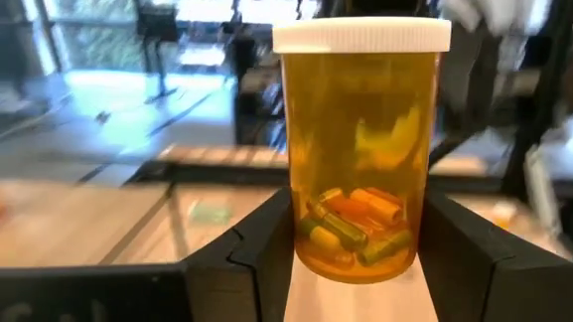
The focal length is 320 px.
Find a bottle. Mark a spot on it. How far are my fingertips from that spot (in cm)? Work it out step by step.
Where the fingertips would meet: pixel (350, 202), depth ≈ 11.0 cm
Bottle: pixel (361, 148), depth ≈ 8.0 cm
Ahead = object depth - fingertip depth = 8.0 - 11.0 = -3.0 cm
Right of the fingertips ≈ 0.0 cm
Down from the fingertips ≈ -1.8 cm
Straight-line distance = sqrt(ahead^2 + right^2 + down^2) = sqrt((-3.0)^2 + 0.0^2 + (-1.8)^2) = 3.5 cm
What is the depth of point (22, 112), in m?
3.227
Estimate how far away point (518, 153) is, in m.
0.606
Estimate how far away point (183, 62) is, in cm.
378.2
